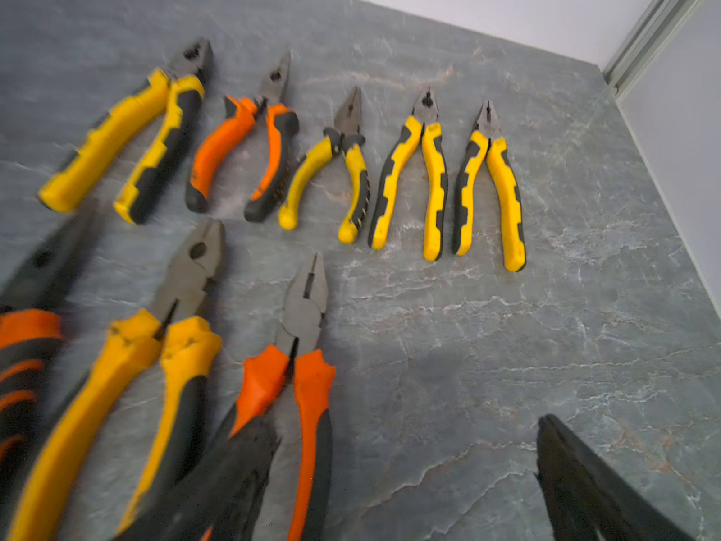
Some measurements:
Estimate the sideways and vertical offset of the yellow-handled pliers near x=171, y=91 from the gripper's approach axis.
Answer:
Left by 0.179 m, up by 0.094 m.
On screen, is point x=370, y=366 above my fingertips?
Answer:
Yes.
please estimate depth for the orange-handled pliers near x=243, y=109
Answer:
0.231 m.
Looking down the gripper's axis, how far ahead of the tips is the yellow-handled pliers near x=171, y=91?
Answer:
0.199 m.
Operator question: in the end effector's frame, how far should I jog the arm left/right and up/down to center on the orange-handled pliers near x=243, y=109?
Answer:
Left by 0.122 m, up by 0.082 m.
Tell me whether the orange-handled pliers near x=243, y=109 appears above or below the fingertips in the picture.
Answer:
Above.
